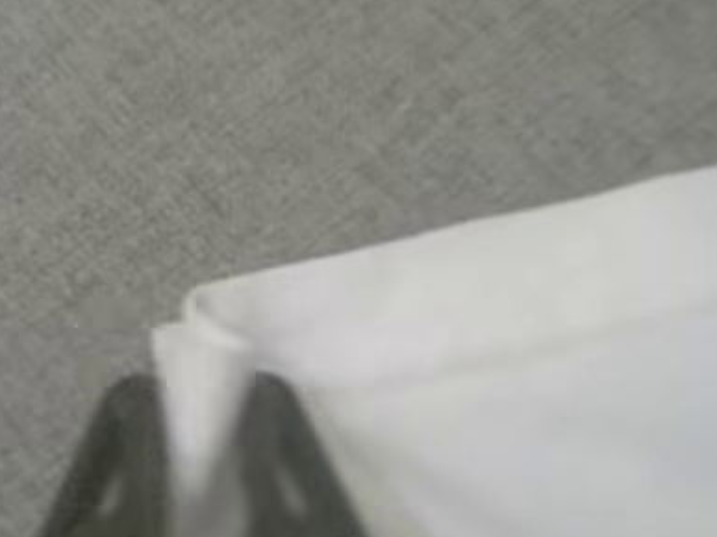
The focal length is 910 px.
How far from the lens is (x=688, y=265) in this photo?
0.11m

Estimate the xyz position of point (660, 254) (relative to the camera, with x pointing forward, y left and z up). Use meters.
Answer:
(0.114, -0.035, 0.001)

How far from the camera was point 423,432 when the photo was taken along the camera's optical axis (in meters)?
0.10

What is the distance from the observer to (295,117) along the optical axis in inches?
4.55

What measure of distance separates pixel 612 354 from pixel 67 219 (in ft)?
0.22

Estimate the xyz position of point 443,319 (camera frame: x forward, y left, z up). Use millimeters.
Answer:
(108, -10, -6)

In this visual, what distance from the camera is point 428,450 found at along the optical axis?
0.337 ft

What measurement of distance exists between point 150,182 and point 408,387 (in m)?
0.04

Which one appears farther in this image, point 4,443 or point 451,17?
point 451,17

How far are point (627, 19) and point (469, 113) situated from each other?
2.5 centimetres

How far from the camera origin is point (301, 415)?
95mm

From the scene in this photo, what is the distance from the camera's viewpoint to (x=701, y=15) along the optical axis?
0.414 ft

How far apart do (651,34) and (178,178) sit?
0.206 feet

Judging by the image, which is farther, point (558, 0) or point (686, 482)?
point (558, 0)

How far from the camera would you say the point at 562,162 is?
0.385ft

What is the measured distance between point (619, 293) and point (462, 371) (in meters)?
0.02

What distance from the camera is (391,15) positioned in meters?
0.12

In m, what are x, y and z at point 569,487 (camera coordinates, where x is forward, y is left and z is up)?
(0.103, -0.023, -0.024)

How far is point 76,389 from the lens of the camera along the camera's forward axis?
10.1 centimetres
